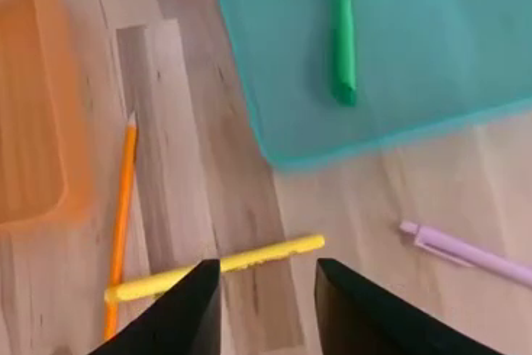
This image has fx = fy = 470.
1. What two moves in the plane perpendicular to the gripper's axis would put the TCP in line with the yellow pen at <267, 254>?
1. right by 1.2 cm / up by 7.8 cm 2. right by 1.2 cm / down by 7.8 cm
2
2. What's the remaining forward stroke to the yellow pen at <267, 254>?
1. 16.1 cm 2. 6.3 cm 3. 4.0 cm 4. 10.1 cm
1
